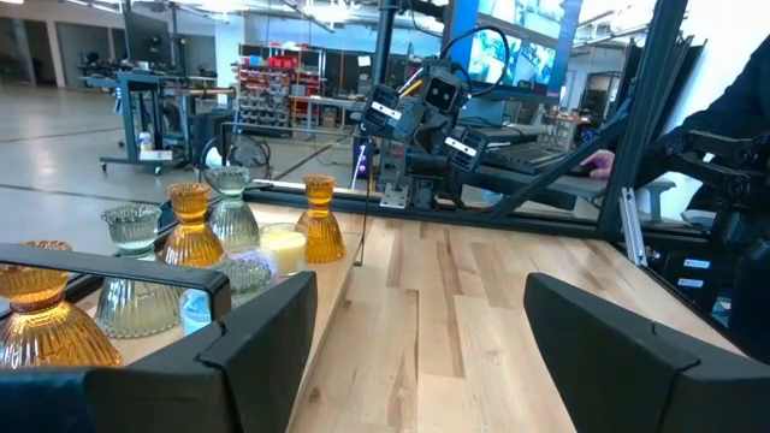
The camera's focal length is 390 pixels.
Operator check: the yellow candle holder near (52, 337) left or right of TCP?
It's left for the yellow candle holder near (52, 337).
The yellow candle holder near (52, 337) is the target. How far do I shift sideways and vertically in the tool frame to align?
Move 8.0 inches left and 3.3 inches down.
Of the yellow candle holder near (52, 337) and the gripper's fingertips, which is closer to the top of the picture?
The gripper's fingertips are closer to the top edge than the yellow candle holder near (52, 337).
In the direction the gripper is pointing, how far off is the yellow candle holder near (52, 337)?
Estimated 3.5 inches.
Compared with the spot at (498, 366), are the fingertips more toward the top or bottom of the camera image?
The fingertips are nearer the top of the camera image than the spot at (498, 366).
